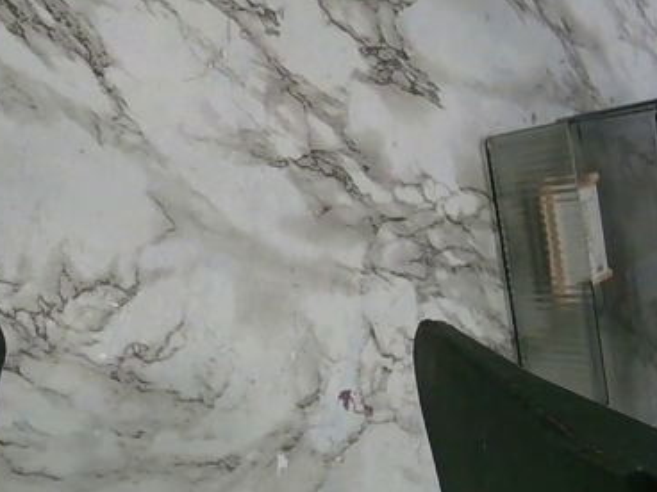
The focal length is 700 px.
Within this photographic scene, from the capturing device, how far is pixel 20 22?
0.709ft

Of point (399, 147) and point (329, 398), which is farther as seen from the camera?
point (399, 147)

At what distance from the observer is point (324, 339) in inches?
12.27

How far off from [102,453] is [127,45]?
14.4 cm

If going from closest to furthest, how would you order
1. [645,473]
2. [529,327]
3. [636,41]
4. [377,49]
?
1. [645,473]
2. [377,49]
3. [529,327]
4. [636,41]

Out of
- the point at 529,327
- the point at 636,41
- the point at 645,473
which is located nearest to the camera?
the point at 645,473

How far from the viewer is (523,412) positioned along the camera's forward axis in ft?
0.321

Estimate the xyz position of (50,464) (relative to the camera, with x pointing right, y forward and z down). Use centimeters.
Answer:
(-8.9, 21.4, 7.0)

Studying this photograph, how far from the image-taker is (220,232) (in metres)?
0.272

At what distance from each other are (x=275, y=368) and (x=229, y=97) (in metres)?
0.113

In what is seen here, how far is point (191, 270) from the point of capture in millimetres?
260

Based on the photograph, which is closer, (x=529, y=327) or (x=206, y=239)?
(x=206, y=239)

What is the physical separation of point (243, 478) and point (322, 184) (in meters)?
0.131

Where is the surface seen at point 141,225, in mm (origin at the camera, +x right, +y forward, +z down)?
(-67, 245, -7)

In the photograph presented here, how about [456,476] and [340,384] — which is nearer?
[456,476]

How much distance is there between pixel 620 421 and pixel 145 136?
0.196m

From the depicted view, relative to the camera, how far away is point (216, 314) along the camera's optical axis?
268 mm

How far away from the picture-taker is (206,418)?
0.261 metres

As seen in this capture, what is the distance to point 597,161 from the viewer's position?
0.508 meters

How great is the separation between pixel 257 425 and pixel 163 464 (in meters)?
0.046

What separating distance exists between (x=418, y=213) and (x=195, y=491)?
183mm

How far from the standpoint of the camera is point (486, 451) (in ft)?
0.366

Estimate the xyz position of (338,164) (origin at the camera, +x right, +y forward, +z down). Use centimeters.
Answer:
(0.4, 32.5, -3.7)
